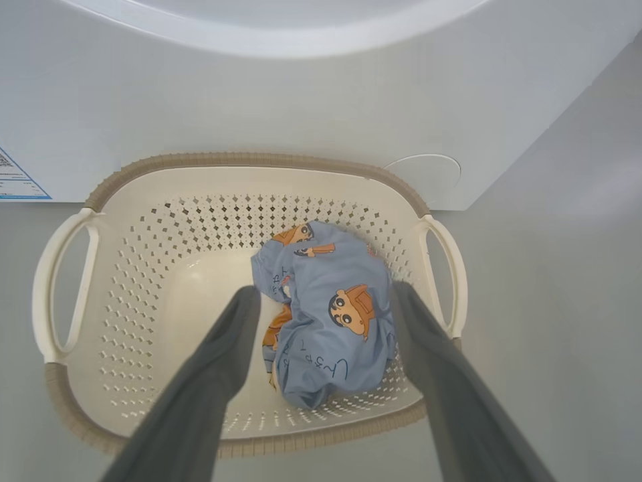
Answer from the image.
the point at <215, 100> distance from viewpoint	10.4 inches
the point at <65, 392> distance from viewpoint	7.6 inches
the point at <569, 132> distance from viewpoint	25.3 inches
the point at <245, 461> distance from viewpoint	12.1 inches
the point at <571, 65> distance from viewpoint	10.0 inches
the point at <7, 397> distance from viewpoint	11.8 inches
